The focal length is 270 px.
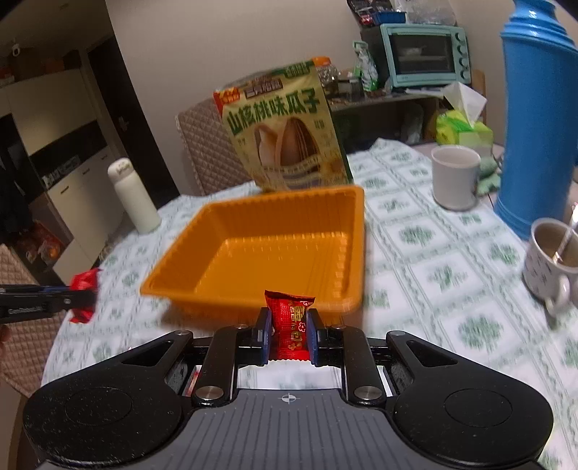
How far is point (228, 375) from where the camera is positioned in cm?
6.4

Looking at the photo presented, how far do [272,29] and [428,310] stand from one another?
1.357m

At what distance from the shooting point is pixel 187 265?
394 mm

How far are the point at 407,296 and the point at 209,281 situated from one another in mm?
284

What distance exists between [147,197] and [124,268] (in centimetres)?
18.2

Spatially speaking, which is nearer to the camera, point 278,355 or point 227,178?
point 278,355

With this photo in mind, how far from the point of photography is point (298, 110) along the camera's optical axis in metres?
0.395

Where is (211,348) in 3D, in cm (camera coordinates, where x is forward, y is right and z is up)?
(7.7, -2.4, -3.0)

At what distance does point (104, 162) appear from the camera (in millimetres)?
2349

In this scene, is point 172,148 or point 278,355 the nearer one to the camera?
point 278,355

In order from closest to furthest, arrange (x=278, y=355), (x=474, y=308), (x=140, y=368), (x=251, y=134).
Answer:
(x=140, y=368)
(x=278, y=355)
(x=474, y=308)
(x=251, y=134)

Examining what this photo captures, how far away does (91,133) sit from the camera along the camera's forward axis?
2.188 metres

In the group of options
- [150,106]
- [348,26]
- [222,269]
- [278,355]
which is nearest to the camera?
[278,355]

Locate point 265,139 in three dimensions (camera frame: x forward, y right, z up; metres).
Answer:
(0.447, -0.041, 0.196)

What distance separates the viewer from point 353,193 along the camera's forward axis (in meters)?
0.370

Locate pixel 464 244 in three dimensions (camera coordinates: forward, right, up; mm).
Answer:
(319, 244, 9)

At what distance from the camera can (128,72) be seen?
99.8 cm

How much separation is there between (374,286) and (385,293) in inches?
0.70

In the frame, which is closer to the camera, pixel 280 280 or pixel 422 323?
pixel 422 323

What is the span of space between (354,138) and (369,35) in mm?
567

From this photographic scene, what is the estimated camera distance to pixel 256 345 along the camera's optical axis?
3.49 inches

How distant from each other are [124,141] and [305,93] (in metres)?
3.167

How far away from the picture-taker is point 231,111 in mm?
426
